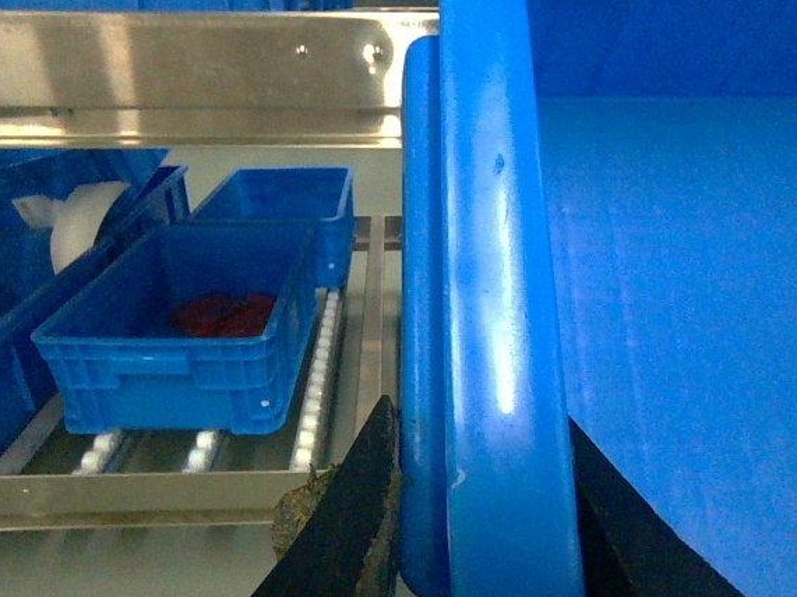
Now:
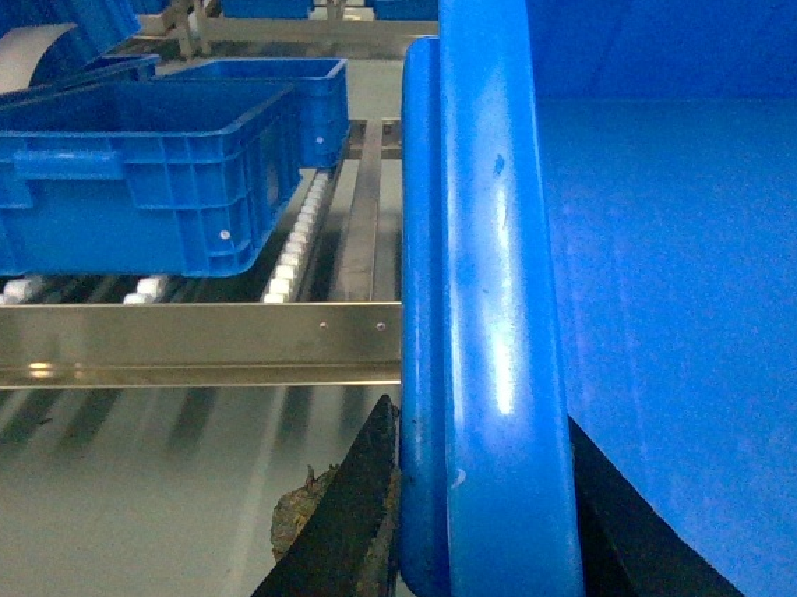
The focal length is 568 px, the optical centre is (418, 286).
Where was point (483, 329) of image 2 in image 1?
moved
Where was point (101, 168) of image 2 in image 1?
[174, 366]
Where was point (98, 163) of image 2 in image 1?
[172, 363]
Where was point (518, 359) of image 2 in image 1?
moved
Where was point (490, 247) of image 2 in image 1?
moved
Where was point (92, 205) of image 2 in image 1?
[165, 386]
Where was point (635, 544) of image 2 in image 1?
on the gripper
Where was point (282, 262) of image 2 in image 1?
[310, 409]
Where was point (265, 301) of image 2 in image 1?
[301, 464]
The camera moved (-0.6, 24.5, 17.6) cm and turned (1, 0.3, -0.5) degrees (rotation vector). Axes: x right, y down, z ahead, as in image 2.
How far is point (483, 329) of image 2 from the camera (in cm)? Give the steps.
In image 1: it moved, so can't triangulate
Depth by eye ≈ 7.7 cm
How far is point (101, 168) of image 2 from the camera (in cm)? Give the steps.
In image 1: (174, 366)
Lens distortion: small
With the camera's turn undone = (174, 366) rotated by (-1, -0.3, 0.5) degrees = (169, 374)
Shift in y = 374 - 168 = 206 px
Pixels from centre = 374 - 286 = 88 px
Depth = (focal length × move down - pixels from centre × move ahead) / shift = (568 × 24.5 - 88 × 17.6) / 206 = (13916 - 1548.8) / 206 = 12367.2 / 206 = 60.0 cm
